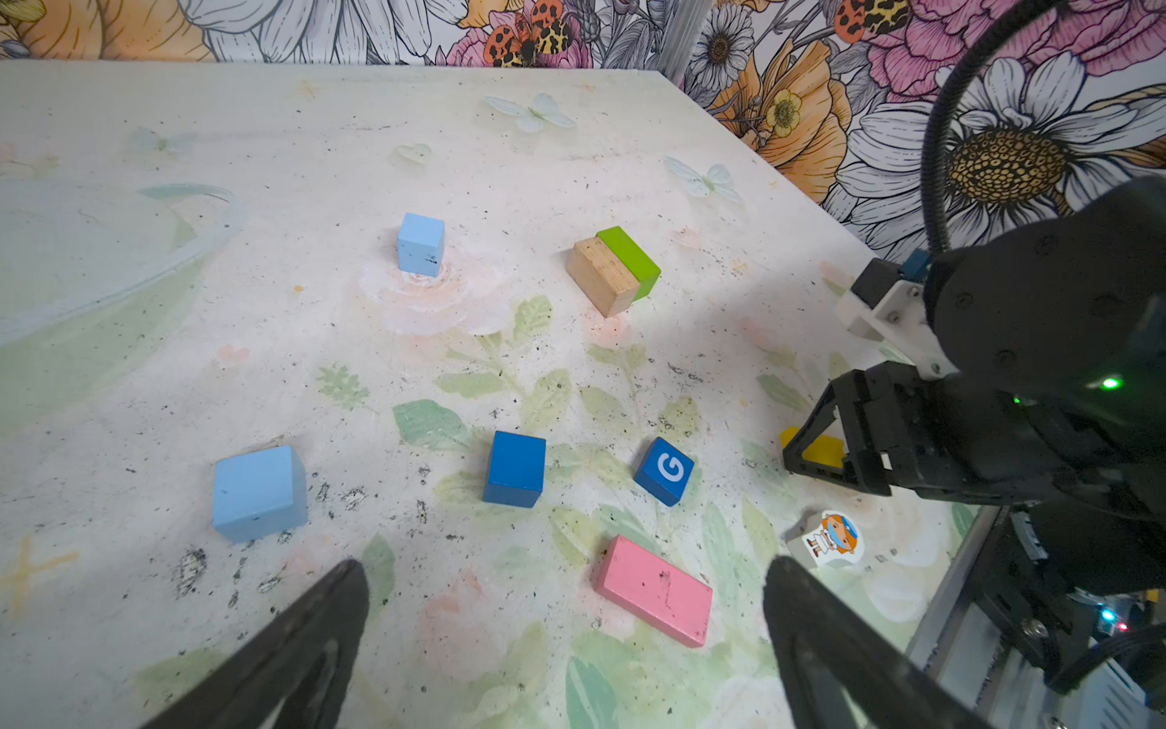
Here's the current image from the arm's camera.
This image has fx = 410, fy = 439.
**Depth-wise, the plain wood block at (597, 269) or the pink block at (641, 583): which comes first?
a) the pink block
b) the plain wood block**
a

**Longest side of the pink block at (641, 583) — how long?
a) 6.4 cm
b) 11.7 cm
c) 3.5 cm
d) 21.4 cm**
a

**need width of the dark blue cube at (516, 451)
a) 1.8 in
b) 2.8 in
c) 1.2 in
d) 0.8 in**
c

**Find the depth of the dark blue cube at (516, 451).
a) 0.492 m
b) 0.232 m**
b

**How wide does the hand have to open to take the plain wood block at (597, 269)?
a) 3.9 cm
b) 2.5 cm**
a

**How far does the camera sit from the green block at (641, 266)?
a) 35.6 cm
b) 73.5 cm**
a

